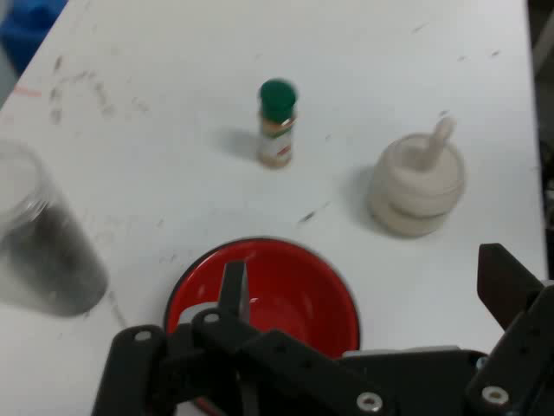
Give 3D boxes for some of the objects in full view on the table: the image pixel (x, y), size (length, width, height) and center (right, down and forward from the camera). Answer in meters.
1. spice bottle: [278, 98]; [0.034, 0.032, 0.102]; [-0.001, -0.077, 0.523] m

